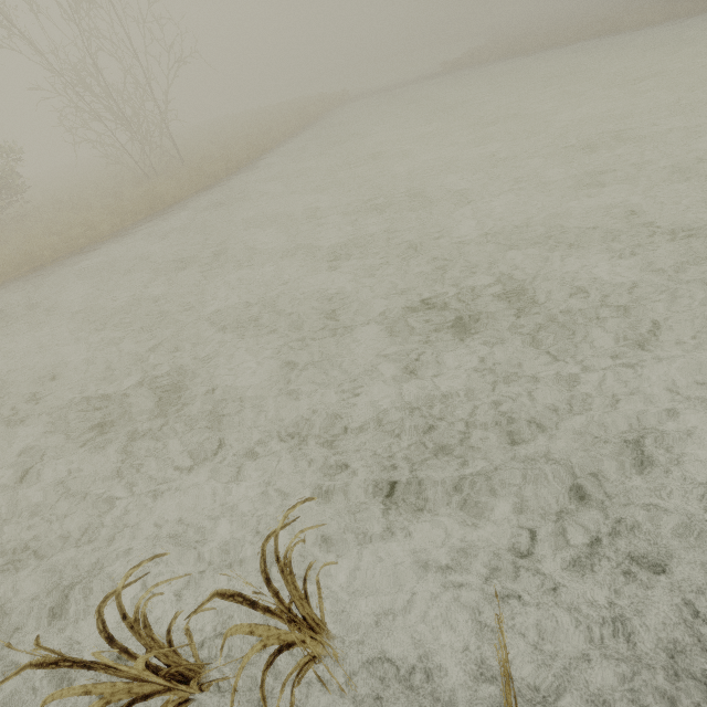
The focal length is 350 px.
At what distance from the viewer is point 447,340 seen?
4.79 metres

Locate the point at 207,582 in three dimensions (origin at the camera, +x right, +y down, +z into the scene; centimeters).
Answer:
(-130, 203, 314)

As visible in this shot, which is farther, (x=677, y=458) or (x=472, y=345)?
(x=472, y=345)

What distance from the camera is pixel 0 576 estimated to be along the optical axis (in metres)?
3.65

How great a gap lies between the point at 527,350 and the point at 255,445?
348 centimetres

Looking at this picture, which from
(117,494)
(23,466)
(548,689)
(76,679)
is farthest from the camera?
(23,466)

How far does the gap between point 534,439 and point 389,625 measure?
208 centimetres

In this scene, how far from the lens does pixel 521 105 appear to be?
1435cm

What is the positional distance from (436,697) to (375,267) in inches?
235

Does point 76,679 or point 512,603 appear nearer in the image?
point 512,603

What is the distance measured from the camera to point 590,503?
115 inches

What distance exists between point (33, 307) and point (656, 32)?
3103cm

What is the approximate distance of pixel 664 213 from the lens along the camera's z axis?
19.5ft

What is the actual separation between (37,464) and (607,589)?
649 centimetres

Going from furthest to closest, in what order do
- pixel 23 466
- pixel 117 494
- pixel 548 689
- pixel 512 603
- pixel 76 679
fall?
1. pixel 23 466
2. pixel 117 494
3. pixel 76 679
4. pixel 512 603
5. pixel 548 689

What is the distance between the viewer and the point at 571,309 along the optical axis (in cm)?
470

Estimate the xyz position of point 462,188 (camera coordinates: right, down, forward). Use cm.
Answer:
(275, -418, 894)

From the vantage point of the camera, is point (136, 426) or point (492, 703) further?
point (136, 426)

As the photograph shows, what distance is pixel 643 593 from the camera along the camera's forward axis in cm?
242

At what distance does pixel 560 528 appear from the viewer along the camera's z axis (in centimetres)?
283

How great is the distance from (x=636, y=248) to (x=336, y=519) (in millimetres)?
5886

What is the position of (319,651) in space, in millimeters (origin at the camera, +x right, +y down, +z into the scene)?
(-232, 2048, 2432)

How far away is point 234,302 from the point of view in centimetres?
702
